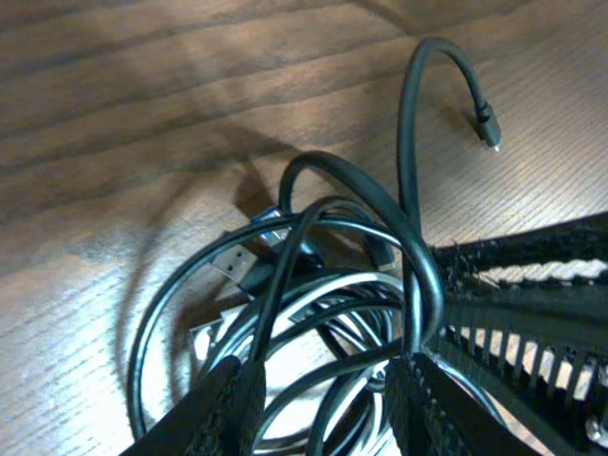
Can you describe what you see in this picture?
A tangle of dark and light cables with metal-ended connectors lies on a wooden surface, with black, ridged gripper fingers reaching in from the bottom and right.
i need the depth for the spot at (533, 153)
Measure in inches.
9.2 inches.
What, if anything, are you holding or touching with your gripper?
Apparently a dark cable
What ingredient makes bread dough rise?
Yeast
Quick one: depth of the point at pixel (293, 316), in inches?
6.0 inches.
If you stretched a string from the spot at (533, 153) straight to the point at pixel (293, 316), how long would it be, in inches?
7.0 inches.
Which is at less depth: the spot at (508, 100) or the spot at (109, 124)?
The spot at (109, 124).
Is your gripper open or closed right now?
Partly open
